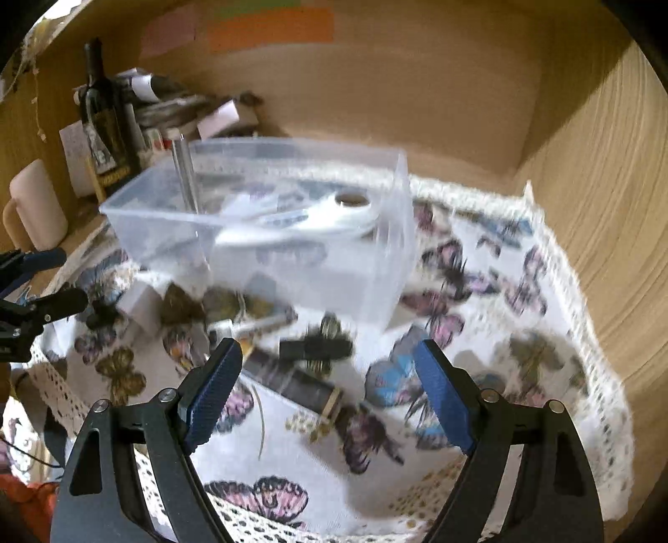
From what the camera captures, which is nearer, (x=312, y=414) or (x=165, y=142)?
(x=312, y=414)

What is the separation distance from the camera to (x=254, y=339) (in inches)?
6.67

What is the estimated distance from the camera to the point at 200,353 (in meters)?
0.158

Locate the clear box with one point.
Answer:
(267, 166)

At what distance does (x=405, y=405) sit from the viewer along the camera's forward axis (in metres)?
0.140

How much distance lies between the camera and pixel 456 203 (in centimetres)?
30.2

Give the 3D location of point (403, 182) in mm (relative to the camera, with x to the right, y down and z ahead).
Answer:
(57, -72, 179)

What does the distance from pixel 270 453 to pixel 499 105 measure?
18.60 inches

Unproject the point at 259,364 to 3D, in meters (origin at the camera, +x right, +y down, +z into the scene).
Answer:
(-0.042, 0.053, 0.148)

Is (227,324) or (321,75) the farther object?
(321,75)

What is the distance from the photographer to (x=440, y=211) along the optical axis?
293 millimetres

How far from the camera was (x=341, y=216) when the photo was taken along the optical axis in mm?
218

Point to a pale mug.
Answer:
(37,205)

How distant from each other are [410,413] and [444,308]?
93 millimetres

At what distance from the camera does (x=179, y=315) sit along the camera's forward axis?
0.540 feet

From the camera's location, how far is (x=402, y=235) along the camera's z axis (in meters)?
0.139

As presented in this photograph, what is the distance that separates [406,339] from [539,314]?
15.3 centimetres

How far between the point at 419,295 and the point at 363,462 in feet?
0.443
